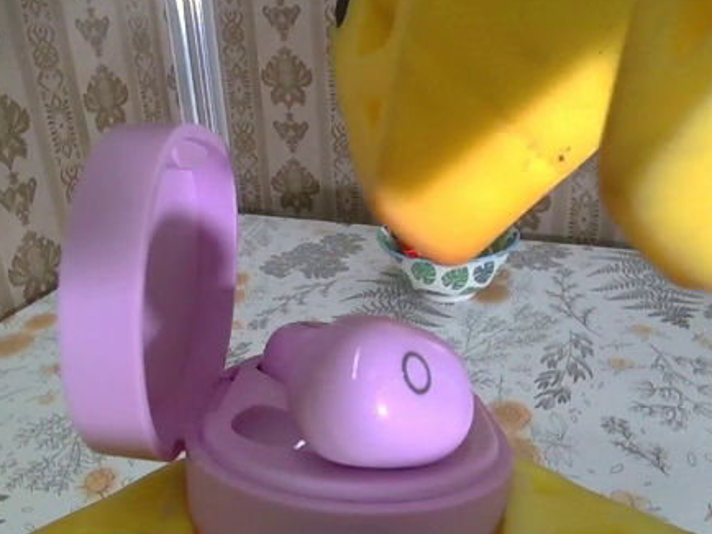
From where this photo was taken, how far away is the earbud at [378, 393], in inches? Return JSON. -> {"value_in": 2.3}
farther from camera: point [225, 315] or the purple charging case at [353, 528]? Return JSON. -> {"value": "point [225, 315]"}
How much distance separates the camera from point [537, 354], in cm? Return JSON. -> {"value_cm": 47.8}
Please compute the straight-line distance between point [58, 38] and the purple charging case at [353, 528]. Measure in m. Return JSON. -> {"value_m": 0.668}
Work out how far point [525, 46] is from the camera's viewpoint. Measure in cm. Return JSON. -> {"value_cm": 8.0}
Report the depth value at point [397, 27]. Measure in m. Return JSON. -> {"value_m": 0.077}
